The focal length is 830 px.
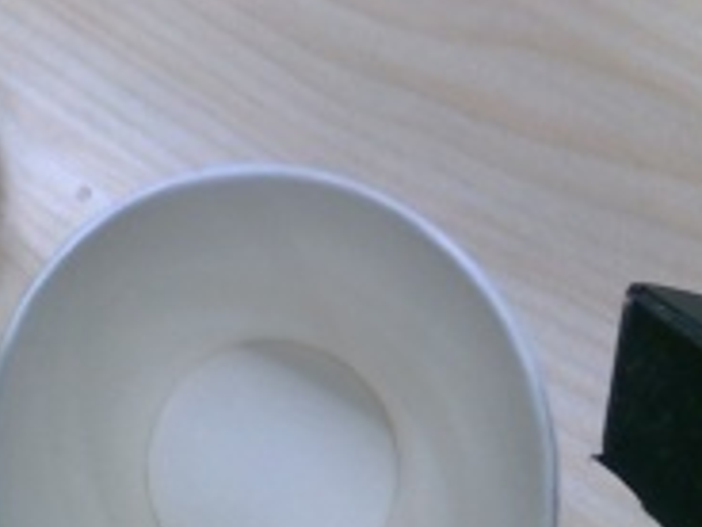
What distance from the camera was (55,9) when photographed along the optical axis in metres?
0.201

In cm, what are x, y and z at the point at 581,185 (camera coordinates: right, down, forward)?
(5.1, -1.8, 19.7)

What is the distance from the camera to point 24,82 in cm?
19.5

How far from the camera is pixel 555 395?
0.184 metres

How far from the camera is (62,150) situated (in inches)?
7.52

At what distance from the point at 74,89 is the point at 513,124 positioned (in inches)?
4.12

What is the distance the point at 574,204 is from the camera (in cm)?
19.6

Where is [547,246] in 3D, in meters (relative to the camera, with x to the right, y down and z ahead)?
(0.042, -0.004, 0.193)

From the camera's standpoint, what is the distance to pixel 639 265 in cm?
19.3

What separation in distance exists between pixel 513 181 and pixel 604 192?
0.020 meters

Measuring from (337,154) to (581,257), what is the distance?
59 mm

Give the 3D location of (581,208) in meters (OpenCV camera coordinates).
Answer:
(0.050, -0.012, 0.196)

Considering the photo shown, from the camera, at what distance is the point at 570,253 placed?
19.3cm

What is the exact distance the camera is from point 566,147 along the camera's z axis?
20.0 centimetres

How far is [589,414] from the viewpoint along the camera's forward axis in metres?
0.184
